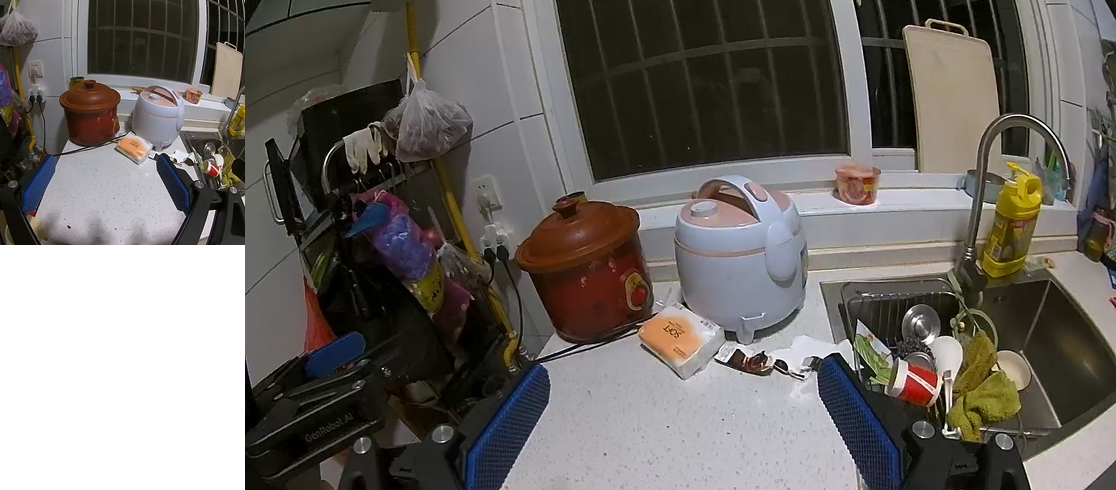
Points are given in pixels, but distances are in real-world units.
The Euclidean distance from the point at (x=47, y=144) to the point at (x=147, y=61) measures 86 centimetres.
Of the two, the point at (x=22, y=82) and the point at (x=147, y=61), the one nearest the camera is the point at (x=22, y=82).
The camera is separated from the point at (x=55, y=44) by 50 centimetres.
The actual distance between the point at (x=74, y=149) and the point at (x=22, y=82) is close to 48 centimetres.
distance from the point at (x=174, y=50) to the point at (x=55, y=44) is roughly 73 centimetres
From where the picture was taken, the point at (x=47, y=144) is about 81 centimetres away.
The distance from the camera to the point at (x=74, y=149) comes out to 51 centimetres.
